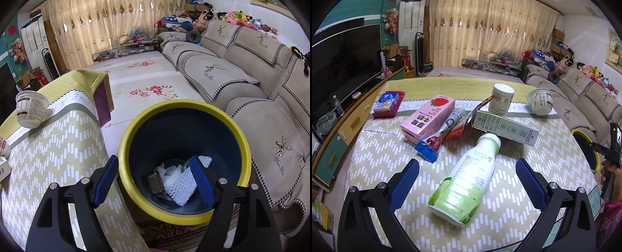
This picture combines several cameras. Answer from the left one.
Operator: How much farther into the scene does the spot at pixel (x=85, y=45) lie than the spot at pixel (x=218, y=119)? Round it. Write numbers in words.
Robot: One hundred fifty-three centimetres
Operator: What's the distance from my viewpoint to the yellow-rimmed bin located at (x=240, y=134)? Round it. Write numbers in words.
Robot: Eighteen centimetres
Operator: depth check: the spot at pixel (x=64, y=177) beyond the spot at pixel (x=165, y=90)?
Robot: Nope
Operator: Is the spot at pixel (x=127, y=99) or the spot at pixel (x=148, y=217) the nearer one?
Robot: The spot at pixel (x=148, y=217)
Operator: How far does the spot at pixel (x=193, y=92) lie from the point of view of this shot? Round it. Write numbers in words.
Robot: One hundred two centimetres
